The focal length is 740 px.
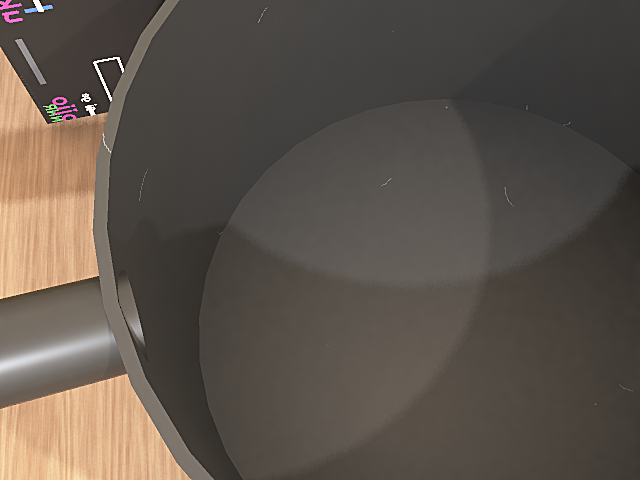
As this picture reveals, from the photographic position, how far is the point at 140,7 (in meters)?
0.255

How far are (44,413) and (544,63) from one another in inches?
8.59

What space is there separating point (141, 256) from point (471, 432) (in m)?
0.129

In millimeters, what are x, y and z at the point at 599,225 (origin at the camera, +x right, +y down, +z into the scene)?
(105, -5, 279)

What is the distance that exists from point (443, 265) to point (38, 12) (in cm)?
16.5

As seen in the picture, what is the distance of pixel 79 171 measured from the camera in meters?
0.294

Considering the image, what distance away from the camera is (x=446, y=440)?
0.246 metres

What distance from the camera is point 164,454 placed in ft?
0.818

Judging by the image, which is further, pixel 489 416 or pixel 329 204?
pixel 329 204

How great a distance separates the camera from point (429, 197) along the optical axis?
28.3 cm

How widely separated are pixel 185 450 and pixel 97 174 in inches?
2.48

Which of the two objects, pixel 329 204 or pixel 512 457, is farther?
pixel 329 204

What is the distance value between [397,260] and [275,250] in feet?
0.149

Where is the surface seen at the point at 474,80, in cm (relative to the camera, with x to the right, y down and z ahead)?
(6.1, -6.3, 29.0)

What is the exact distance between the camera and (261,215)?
28.0cm

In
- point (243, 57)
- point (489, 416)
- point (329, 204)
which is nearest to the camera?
point (243, 57)

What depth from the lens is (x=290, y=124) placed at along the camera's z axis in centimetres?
27.7

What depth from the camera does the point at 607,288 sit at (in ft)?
0.880

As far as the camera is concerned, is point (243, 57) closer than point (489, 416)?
Yes

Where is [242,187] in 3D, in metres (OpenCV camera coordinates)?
(-0.029, -0.020, 0.278)

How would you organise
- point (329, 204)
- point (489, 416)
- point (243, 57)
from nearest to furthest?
1. point (243, 57)
2. point (489, 416)
3. point (329, 204)

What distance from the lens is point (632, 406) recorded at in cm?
25.1

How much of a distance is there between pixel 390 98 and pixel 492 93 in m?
0.041
